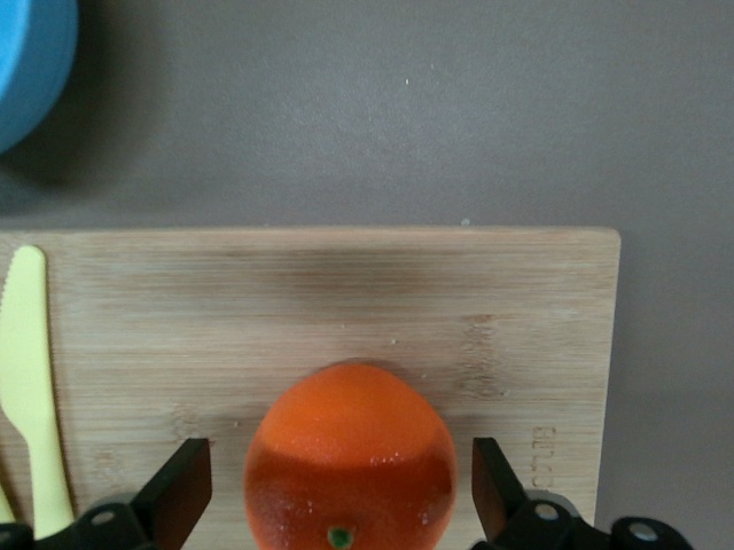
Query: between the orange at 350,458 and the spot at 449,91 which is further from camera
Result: The spot at 449,91
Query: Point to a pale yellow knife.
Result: 31,378
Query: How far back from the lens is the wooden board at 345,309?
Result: 17.6 cm
